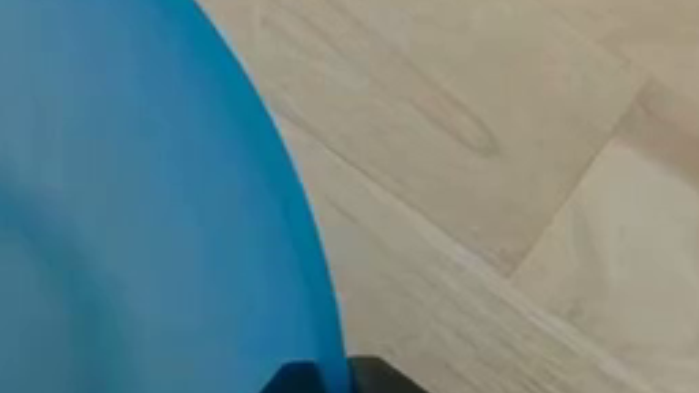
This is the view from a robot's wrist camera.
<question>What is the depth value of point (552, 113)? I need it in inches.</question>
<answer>6.8</answer>
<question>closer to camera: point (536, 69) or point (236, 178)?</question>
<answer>point (236, 178)</answer>
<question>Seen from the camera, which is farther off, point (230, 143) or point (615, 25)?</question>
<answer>point (615, 25)</answer>
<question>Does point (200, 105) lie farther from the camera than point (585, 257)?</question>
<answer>nope</answer>
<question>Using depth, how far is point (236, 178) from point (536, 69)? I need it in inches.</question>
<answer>3.2</answer>
